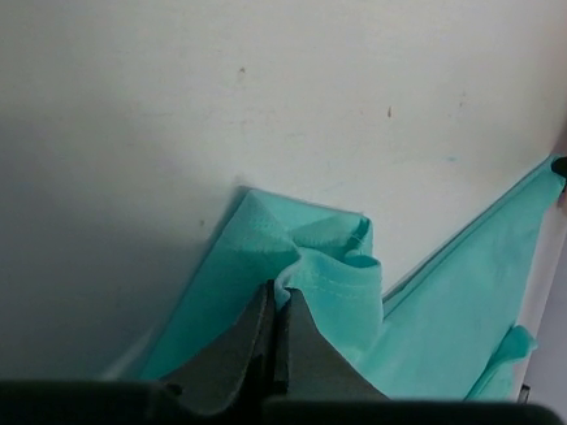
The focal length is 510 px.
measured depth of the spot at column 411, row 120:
0.236 m.
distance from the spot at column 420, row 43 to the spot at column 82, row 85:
0.159 m.
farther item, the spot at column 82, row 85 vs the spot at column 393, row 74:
The spot at column 393, row 74.
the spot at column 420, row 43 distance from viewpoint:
0.222 m.
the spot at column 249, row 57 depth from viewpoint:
0.145 m.
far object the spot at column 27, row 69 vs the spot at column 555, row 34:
The spot at column 555, row 34.
